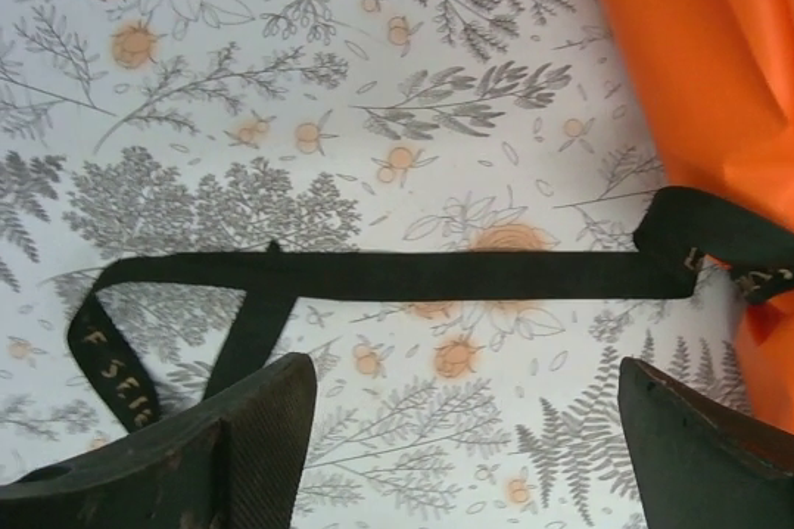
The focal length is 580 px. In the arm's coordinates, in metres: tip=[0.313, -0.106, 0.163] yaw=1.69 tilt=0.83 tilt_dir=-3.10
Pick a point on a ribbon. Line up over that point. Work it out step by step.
Ribbon: pixel (438, 273)
Spot straight below the gripper: (443, 319)
Offset right in the picture ≈ -0.003 m
Offset up in the picture ≈ 0.025 m
Picture right, in the arm's axes = (cos(yaw), sin(yaw)) = (cos(1.69), sin(1.69)) = (-0.119, 0.993)
Picture up, in the arm's axes = (-sin(yaw), cos(yaw)) = (-0.993, -0.119)
Move = offset right × picture right + offset up × picture up = -0.003 × (-0.119, 0.993) + 0.025 × (-0.993, -0.119) = (-0.024, -0.006) m
New position = tip + move = (0.313, -0.106) + (-0.024, -0.006) = (0.289, -0.112) m
Length of the move = √((-0.024)² + (-0.006)²) = 0.025 m
Lined up already (within 0.02 m)? 0.025 ≥ 0.02, so no
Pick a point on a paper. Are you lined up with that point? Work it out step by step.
Paper: pixel (790, 87)
Spot straight below the gripper: (443, 319)
Offset right in the picture ≈ 0.128 m
Offset up in the picture ≈ 0.094 m
Picture right, in the arm's axes = (cos(yaw), sin(yaw)) = (cos(1.69), sin(1.69)) = (-0.119, 0.993)
Picture up, in the arm's axes = (-sin(yaw), cos(yaw)) = (-0.993, -0.119)
Move = offset right × picture right + offset up × picture up = 0.128 × (-0.119, 0.993) + 0.094 × (-0.993, -0.119) = (-0.109, 0.116) m
New position = tip + move = (0.313, -0.106) + (-0.109, 0.116) = (0.204, 0.010) m
Length of the move = √((-0.109)² + 0.116²) = 0.159 m
Lined up (within 0.02 m)? 0.159 ≥ 0.02, so no
